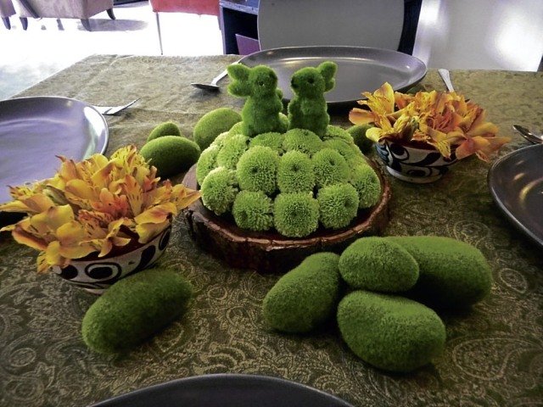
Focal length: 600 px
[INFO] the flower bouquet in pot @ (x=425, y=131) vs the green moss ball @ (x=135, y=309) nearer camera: the green moss ball
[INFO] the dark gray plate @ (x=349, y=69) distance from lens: 110.3 centimeters
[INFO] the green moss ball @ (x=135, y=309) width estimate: 5.7 centimeters
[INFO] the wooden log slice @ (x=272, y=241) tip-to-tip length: 20.4 centimeters
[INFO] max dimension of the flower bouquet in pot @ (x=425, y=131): 19.5 centimeters
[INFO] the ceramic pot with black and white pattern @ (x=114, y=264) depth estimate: 56.7 centimeters
